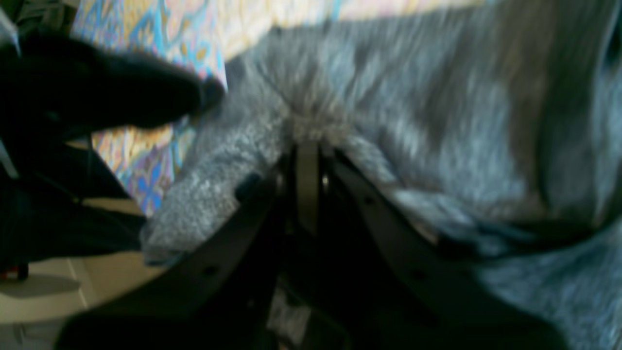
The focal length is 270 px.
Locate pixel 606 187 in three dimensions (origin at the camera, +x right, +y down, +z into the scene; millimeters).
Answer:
(101, 4, 89)

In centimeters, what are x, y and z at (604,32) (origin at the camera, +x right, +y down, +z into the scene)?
(10.0, -4.9, 8.8)

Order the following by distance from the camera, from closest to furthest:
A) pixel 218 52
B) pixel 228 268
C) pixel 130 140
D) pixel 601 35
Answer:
pixel 228 268, pixel 601 35, pixel 218 52, pixel 130 140

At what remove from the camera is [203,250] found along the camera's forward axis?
0.209 feet

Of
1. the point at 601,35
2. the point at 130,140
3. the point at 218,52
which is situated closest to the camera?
the point at 601,35

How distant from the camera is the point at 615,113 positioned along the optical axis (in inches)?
3.42

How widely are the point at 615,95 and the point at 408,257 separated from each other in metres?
0.10

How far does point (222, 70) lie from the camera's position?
0.21 metres

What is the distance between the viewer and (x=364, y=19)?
0.449 ft

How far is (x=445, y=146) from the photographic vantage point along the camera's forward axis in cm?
11.6

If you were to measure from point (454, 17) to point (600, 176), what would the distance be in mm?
84

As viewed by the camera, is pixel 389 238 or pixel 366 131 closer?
pixel 389 238

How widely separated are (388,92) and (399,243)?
8.0 cm

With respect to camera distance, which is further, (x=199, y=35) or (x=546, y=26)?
(x=199, y=35)

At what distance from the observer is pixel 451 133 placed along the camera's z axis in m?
0.12

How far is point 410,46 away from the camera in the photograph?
0.13m

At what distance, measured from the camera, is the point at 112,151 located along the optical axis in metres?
0.33

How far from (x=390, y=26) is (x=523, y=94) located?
0.218ft

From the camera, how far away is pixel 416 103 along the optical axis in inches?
4.71

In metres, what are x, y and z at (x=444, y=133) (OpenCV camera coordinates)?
(0.059, -0.019, 0.118)

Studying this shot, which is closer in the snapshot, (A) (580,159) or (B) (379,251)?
(B) (379,251)
